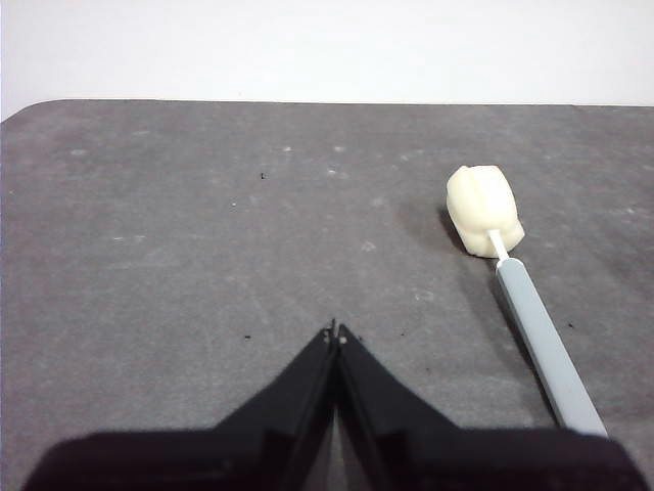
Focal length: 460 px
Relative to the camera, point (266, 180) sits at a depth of forty-nine centimetres.
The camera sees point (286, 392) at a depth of nine centimetres.
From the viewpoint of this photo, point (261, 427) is eight centimetres away.
